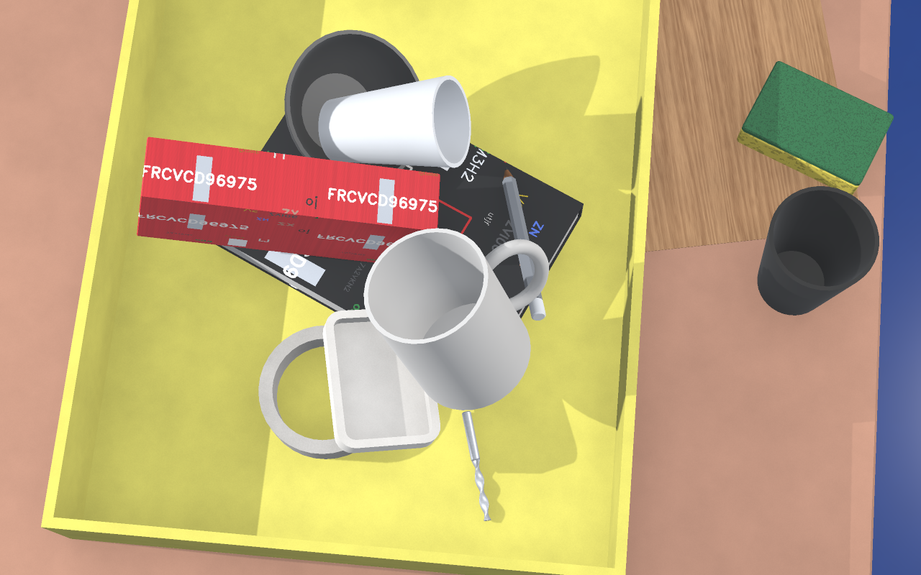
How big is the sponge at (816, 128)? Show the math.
Actual span ~ 9.9 cm
Edges: (756, 99), (873, 156)
Span in pixels = sqrt((873 - 756)**2 + (156 - 99)**2) = 130 px
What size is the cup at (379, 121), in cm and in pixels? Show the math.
Actual span ~ 11.1 cm
Edges: (319, 121), (470, 121)
Span in pixels = 470 - 319 = 151 px
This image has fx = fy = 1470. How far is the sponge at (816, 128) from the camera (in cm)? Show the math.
Depth = focal length * actual span / span in pixels = 1470 * 9.9 / 130 = 111.9 cm
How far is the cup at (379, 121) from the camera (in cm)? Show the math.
Depth = focal length * actual span / span in pixels = 1470 * 11.1 / 151 = 108.1 cm
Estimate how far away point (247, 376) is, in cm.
110.4
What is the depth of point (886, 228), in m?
1.871
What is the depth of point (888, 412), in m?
1.807
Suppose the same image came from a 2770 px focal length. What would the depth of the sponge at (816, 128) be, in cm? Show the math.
Depth = focal length * actual span / span in pixels = 2770 * 9.9 / 130 = 210.9 cm
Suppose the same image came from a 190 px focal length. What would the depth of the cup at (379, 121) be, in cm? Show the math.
Depth = focal length * actual span / span in pixels = 190 * 11.1 / 151 = 14.0 cm
